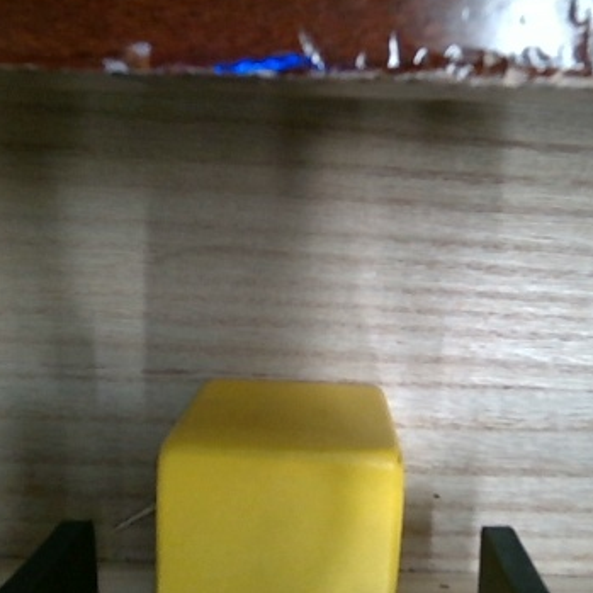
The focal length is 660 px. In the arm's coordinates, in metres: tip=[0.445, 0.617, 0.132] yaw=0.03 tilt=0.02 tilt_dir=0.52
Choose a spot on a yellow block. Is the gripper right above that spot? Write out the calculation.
Yellow block: pixel (279, 527)
Spot straight below the gripper: (294, 542)
Error right in the image: about -0.001 m
Error up in the image: about 0.018 m
Image right, in the arm's axes = (cos(yaw), sin(yaw)) = (cos(0.03), sin(0.03)) = (1.000, 0.030)
Image up, in the arm's axes = (-sin(yaw), cos(yaw)) = (-0.030, 1.000)
Move = error right * image right + error up * image up = -0.001 * (1.000, 0.030) + 0.018 * (-0.030, 1.000) = (-0.002, 0.018) m
Goal = tip + move = (0.445, 0.617) + (-0.002, 0.018) = (0.443, 0.635) m
Distance to move = sqrt((-0.002)^2 + 0.018^2) = 0.018 m
Lined up (within 0.02 m)? 0.018 < 0.02, so yes
